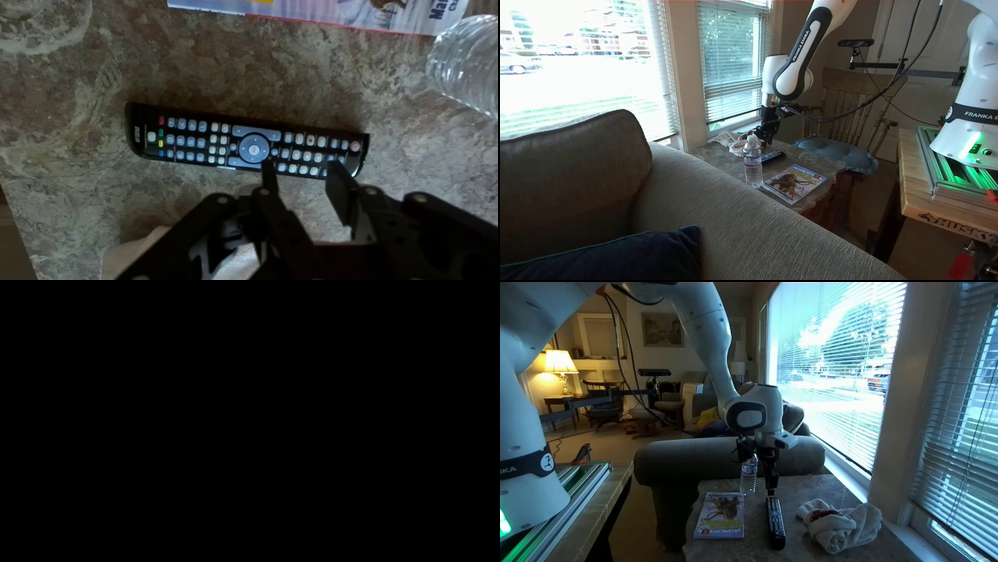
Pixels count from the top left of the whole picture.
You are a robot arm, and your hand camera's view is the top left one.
Operator: Could you tell me the width of the black remote control @ (217, 134)? No need to be exact.
Robot: 0.04 m
Operator: If I'm looking through this camera, how far away is the black remote control @ (217, 134)? No need to be exact.
Robot: 0.23 m
Operator: For the log: distance between the stone-patterned table @ (202, 70) and the black remote control @ (217, 134)? No need to be exact.
Robot: 0.06 m
Operator: Okay, and how long is the black remote control @ (217, 134)? No need to be exact.
Robot: 0.20 m
Operator: depth from camera for the stone-patterned table @ (202, 70)
No need to be exact.
Robot: 0.24 m
